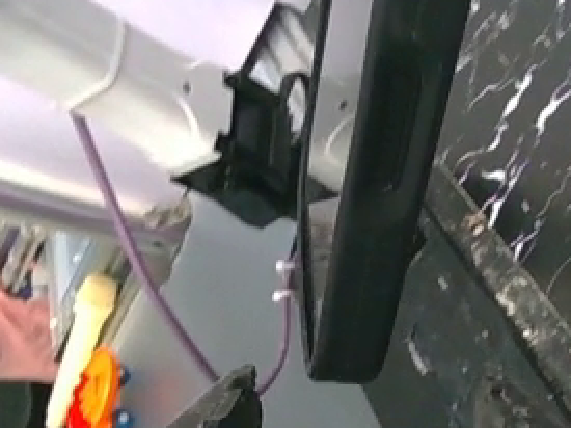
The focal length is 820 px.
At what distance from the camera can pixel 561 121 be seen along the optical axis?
1.536 ft

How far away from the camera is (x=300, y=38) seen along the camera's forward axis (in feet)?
2.69

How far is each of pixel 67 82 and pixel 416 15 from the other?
41.1 cm

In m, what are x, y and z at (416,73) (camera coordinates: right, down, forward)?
(0.017, -0.017, 0.102)

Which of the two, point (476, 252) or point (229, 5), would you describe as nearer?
point (476, 252)

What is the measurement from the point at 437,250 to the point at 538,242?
0.317 ft

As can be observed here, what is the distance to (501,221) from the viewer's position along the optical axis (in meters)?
0.49

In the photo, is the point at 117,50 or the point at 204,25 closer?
the point at 117,50

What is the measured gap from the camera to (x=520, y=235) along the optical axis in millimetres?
471

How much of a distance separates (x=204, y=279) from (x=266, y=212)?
28.6 centimetres

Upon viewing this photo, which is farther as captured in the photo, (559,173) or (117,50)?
(117,50)

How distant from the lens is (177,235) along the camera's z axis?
0.95 meters

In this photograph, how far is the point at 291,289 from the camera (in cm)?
68.5

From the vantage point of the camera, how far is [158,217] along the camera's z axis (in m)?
0.96

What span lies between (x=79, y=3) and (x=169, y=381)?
1.595ft

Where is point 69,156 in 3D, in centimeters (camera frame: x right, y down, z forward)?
(-22.5, -5.9, 89.3)

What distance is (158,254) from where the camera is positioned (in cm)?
95.9

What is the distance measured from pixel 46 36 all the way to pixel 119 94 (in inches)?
2.11

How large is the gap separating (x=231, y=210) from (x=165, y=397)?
1.158ft

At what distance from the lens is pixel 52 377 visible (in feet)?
5.07

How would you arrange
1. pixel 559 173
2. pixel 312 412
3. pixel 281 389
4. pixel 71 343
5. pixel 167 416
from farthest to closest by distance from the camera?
1. pixel 71 343
2. pixel 167 416
3. pixel 281 389
4. pixel 312 412
5. pixel 559 173

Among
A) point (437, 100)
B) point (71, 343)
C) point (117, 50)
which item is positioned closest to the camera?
point (437, 100)

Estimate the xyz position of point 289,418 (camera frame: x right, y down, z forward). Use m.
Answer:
(0.004, 0.162, 0.639)
